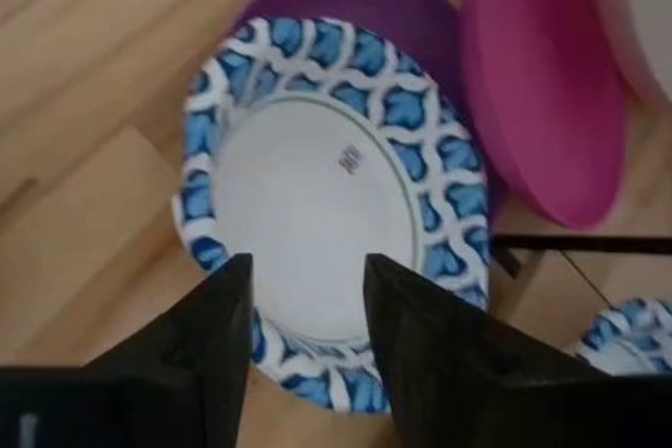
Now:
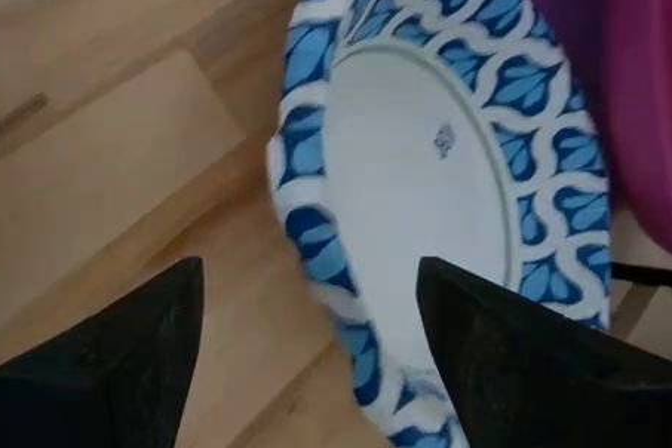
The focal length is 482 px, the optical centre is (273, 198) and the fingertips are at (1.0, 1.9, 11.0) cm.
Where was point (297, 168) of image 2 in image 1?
[192, 213]
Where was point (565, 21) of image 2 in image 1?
[433, 46]
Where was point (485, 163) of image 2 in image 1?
[389, 171]
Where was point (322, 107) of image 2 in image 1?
[204, 171]
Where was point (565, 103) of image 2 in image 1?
[439, 116]
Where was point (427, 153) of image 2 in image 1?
[337, 171]
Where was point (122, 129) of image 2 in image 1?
[93, 191]
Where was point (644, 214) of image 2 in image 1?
[518, 196]
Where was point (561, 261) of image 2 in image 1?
[452, 242]
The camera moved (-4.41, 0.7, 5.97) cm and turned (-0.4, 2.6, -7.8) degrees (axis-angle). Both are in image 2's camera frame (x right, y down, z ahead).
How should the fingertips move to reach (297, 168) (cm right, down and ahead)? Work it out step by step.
Same point in image 1: (192, 213)
Lens distortion: small
With the camera's turn undone = (192, 213) rotated by (0.4, -2.6, 7.8) degrees = (168, 197)
Shift in x = 168 - 297 = -129 px
Pixels from centre = 168 - 273 = -105 px
Depth = (focal length · move right - pixels from centre · move ahead) / shift = (482 · (-4.41) - (-105) · 5.97) / (-129) = (-2125.62 - (-626.85)) / (-129) = -1498.77 / (-129) = 11.6 cm
Right of the camera = (x - centre x) · depth / focal length = (297 - 273) · 11.6 / 482 = 0.6 cm
Down from the camera = (y - centre y) · depth / focal length = (168 - 198) · 11.6 / 482 = -0.7 cm
Offset = (right, down, depth) - fingertips = (0.6, -0.7, 11.6) - (1.0, 1.9, 11.0) = (-0.4, -2.6, 0.6) cm
Would the fingertips close on that exact spot? no
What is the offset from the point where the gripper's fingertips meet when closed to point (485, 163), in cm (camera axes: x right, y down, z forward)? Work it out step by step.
Same point in image 1: (389, 171)
Lens distortion: small
With the camera's turn undone = (389, 171) rotated by (0.4, -2.6, 7.8) degrees = (369, 182)
Shift in x = 369 - 485 = -116 px
Pixels from centre = 369 - 273 = 96 px
Depth = (focal length · move right - pixels from centre · move ahead) / shift = (482 · (-4.41) - 96 · 5.97) / (-116) = (-2125.62 - 573.12) / (-116) = -2698.74 / (-116) = 23.3 cm
Right of the camera = (x - centre x) · depth / focal length = (485 - 273) · 23.3 / 482 = 10.2 cm
Down from the camera = (y - centre y) · depth / focal length = (163 - 198) · 23.3 / 482 = -1.7 cm
Offset = (right, down, depth) - fingertips = (10.2, -1.7, 23.3) - (1.0, 1.9, 11.0) = (9.2, -3.6, 12.3) cm
Would the fingertips close on that exact spot? no
